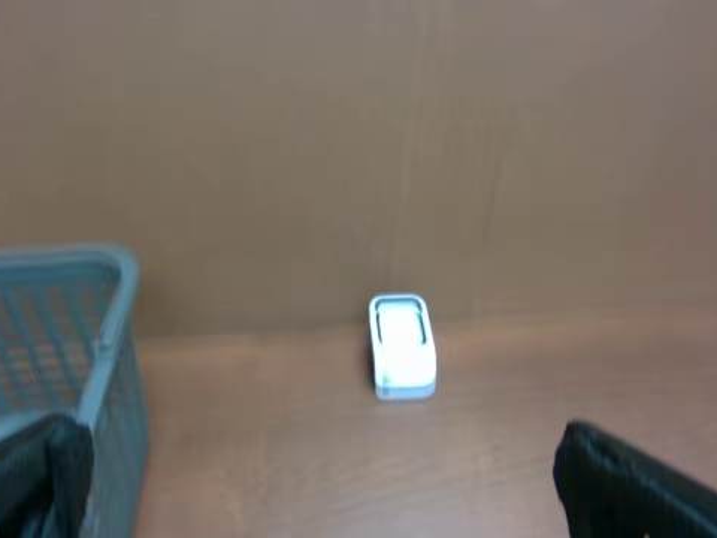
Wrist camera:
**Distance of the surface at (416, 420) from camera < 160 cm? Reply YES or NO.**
YES

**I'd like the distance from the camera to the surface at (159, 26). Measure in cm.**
about 53.6 cm

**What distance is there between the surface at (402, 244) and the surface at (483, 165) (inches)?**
about 6.5 in

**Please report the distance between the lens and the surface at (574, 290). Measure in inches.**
about 34.2 in

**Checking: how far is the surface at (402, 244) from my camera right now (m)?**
about 0.761 m

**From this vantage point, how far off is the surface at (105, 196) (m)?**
about 0.647 m

